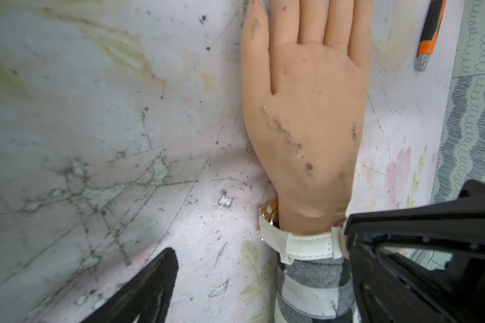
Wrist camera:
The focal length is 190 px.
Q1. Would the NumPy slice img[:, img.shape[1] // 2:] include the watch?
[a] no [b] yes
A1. b

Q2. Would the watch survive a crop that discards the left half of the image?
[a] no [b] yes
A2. b

